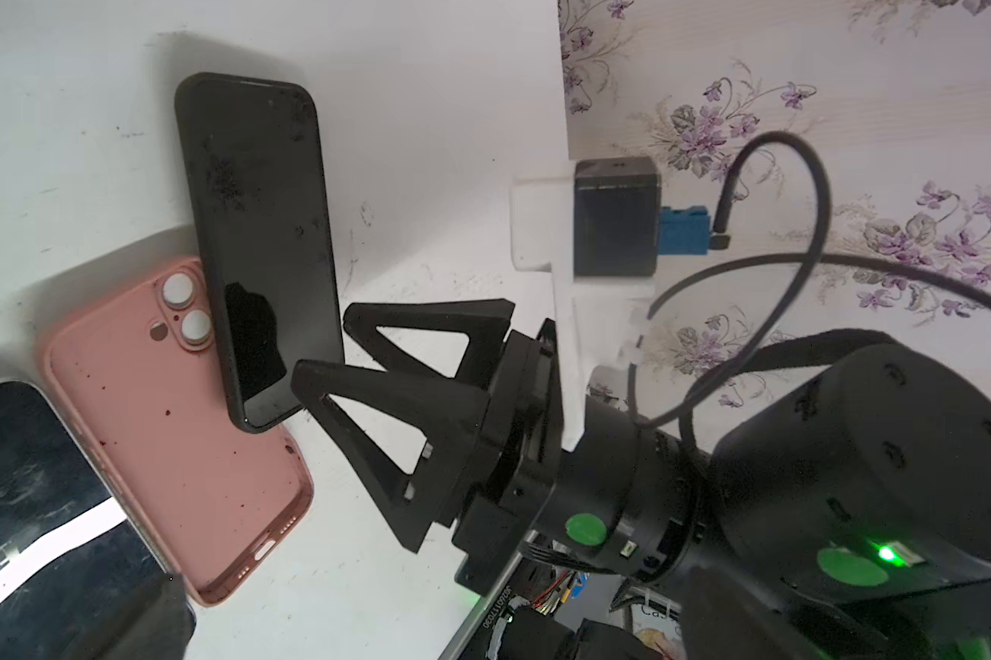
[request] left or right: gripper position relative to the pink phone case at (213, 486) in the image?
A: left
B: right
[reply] B
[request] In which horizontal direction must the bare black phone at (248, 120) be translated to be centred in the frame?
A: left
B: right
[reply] B
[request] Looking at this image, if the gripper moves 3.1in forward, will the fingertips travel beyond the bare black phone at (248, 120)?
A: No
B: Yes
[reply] A
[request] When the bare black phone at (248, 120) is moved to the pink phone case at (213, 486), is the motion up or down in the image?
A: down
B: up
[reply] A
